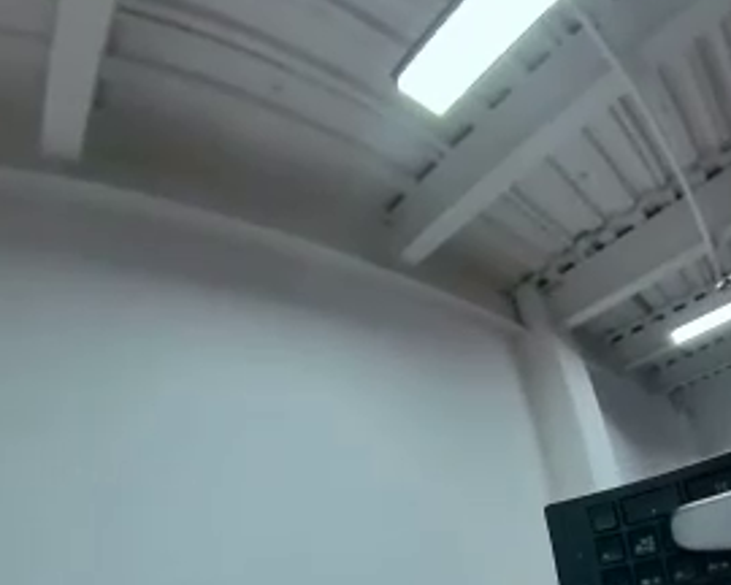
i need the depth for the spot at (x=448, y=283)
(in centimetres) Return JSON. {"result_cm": 270.4}
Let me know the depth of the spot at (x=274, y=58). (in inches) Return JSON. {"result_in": 65.9}
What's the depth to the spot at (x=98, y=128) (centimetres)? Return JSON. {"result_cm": 155.0}
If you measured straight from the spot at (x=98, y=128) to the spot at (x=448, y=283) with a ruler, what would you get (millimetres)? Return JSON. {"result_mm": 2072}
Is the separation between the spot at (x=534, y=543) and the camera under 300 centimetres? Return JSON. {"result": true}
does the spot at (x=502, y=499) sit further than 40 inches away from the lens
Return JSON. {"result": true}
